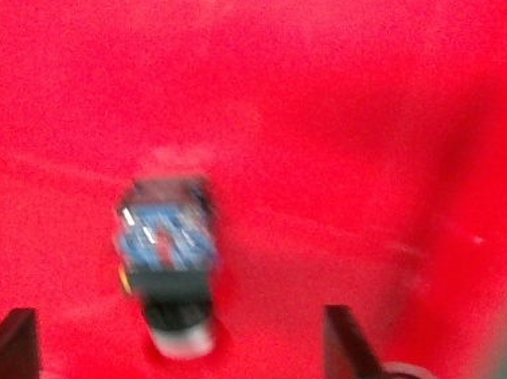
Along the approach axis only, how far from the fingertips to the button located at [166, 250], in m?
Looks like 0.03 m.

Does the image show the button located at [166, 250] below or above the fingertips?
In the image, the button located at [166, 250] is above the fingertips.

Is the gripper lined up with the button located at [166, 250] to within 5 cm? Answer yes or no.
Yes

